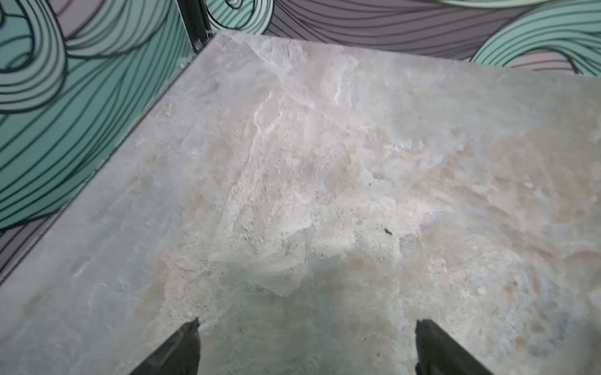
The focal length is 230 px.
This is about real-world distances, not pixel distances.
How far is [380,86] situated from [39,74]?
0.349m

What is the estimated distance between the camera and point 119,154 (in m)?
0.225

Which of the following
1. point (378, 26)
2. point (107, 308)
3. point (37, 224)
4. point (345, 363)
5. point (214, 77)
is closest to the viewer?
point (345, 363)

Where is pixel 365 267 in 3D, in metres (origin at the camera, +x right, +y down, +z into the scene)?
(0.046, 0.053, 0.159)

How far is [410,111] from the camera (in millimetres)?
269

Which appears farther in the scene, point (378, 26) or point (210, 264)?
point (378, 26)

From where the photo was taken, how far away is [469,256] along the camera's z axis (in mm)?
163

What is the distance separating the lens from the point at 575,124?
0.833 feet

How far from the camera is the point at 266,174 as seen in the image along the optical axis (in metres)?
0.215

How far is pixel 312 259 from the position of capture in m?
0.161

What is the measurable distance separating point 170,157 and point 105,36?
6.51 inches

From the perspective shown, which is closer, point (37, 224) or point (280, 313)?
point (280, 313)

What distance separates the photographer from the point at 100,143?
0.274 m

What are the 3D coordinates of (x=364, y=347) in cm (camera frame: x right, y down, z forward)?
(3.8, 8.9, 13.2)

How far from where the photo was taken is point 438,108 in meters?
0.271

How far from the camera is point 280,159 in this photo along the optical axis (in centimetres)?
22.6

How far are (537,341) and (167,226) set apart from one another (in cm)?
26.6

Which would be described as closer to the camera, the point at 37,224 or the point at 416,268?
the point at 416,268

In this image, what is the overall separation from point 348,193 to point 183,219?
139 mm

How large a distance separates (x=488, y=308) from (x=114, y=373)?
0.234m

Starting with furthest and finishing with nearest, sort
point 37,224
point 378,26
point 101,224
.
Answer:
point 378,26 > point 37,224 > point 101,224

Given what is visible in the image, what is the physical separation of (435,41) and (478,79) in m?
0.093

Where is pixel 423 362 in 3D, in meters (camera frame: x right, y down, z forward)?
(0.047, 0.063, 0.084)
